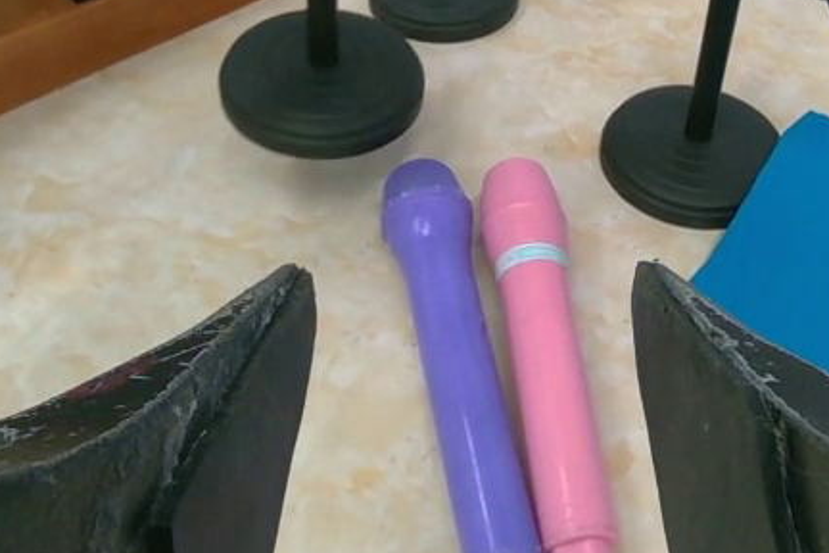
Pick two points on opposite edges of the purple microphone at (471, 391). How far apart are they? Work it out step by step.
Physical size ≈ 3.2 cm
Opposite edges: (430, 400), (501, 385)
Size in the image = √((501 − 430)² + (400 − 385)²) = 73 px
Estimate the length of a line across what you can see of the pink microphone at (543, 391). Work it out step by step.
Physical size ≈ 3.2 cm
Opposite edges: (516, 396), (588, 384)
Size in the image = √((588 − 516)² + (396 − 384)²) = 73 px
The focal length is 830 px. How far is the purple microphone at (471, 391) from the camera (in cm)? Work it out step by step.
Depth = focal length × physical size / size in the image = 830 × 3.2 / 73 = 36.4 cm
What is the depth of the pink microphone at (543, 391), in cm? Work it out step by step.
Depth = focal length × physical size / size in the image = 830 × 3.2 / 73 = 36.4 cm
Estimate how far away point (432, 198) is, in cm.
42.2
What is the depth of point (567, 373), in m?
0.370
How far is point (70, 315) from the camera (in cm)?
42.3
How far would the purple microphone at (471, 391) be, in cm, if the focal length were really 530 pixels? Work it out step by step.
Depth = focal length × physical size / size in the image = 530 × 3.2 / 73 = 23.2 cm
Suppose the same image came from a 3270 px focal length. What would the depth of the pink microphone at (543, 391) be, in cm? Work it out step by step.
Depth = focal length × physical size / size in the image = 3270 × 3.2 / 73 = 143.3 cm
